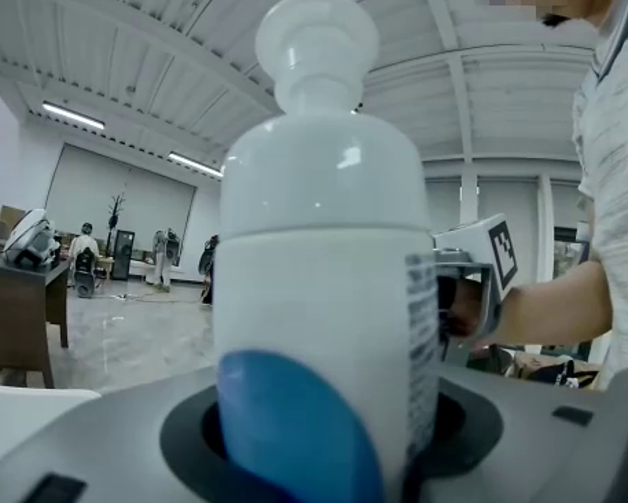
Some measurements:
Q: camera to the spot at pixel (447, 188) distance pls
A: 2.53 meters
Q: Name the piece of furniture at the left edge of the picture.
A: A dark wooden desk
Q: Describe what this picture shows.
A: A white bottle with a blue patch on its label is held up close to the camera in a large, bright room, with a person's arm on the right and other people in the background.
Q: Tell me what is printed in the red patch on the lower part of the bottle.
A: The patch on the lower part of the bottle is blue, not red, and no printing is visible in it.
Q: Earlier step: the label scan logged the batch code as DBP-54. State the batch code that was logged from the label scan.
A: The logged batch code was DBP-54.
Q: What's the range from the camera to the spot at pixel (161, 164)?
A: 4.28 meters
